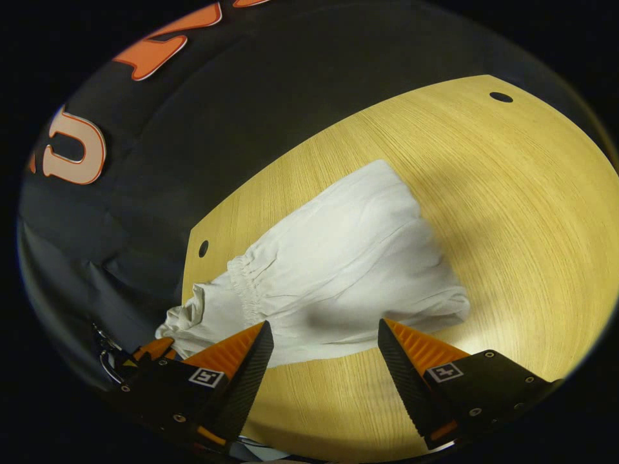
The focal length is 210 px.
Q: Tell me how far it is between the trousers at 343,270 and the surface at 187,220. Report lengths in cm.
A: Approximately 58 cm.
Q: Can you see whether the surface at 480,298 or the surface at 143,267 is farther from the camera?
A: The surface at 143,267.
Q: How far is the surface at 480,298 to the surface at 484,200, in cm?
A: Approximately 13 cm.
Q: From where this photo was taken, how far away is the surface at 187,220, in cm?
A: Approximately 58 cm.
